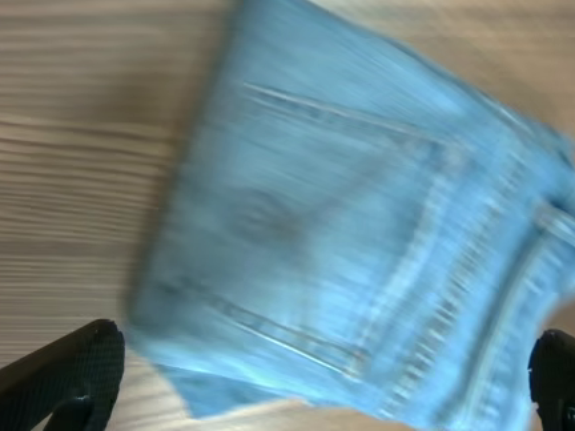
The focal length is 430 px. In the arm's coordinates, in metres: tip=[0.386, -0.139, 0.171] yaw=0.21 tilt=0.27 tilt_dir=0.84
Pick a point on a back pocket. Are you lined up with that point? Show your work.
Back pocket: at (316, 182)
Going straight down, the gripper lands at: (270, 182)
Error right in the image ≈ 0.023 m
Error up in the image ≈ -0.001 m
Image right, in the arm's axes = (cos(yaw), sin(yaw)) = (cos(0.21), sin(0.21)) = (0.978, 0.208)
Image up, in the arm's axes = (-sin(yaw), cos(yaw)) = (-0.208, 0.978)
Move = error right × image right + error up × image up = 0.023 × (0.978, 0.208) + (-0.001) × (-0.208, 0.978) = (0.023, 0.004) m
Target = tip + move = (0.386, -0.139) + (0.023, 0.004) = (0.409, -0.135) m
Length of the move = √(0.023² + 0.004²) = 0.023 m
Lined up (within 0.02 m)? 0.023 ≥ 0.02, so no
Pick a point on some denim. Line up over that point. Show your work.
Denim: at (389, 225)
Going straight down, the gripper lands at: (270, 182)
Error right in the image ≈ 0.065 m
Error up in the image ≈ -0.027 m
Image right, in the arm's axes = (cos(yaw), sin(yaw)) = (cos(0.21), sin(0.21)) = (0.978, 0.208)
Image up, in the arm's axes = (-sin(yaw), cos(yaw)) = (-0.208, 0.978)
Move = error right × image right + error up × image up = 0.065 × (0.978, 0.208) + (-0.027) × (-0.208, 0.978) = (0.069, -0.013) m
Target = tip + move = (0.386, -0.139) + (0.069, -0.013) = (0.455, -0.152) m
Length of the move = √(0.069² + (-0.013)²) = 0.070 m
Lined up before moving (within 0.02 m)? 0.070 ≥ 0.02, so no
